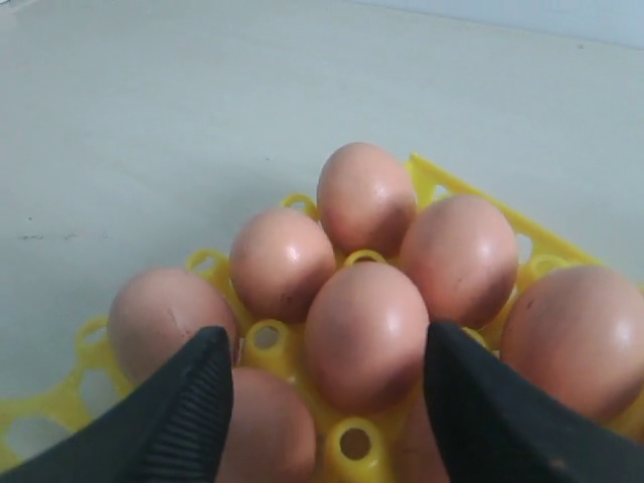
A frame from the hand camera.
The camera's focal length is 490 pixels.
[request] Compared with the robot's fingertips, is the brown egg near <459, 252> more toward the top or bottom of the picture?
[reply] top
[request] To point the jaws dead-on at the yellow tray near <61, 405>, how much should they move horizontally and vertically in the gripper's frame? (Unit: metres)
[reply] left 0.103 metres, down 0.063 metres
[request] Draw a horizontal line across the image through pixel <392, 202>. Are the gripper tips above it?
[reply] no
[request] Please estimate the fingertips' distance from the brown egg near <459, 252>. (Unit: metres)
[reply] 0.070 metres
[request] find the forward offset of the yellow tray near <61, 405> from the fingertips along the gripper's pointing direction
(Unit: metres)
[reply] 0.060 metres
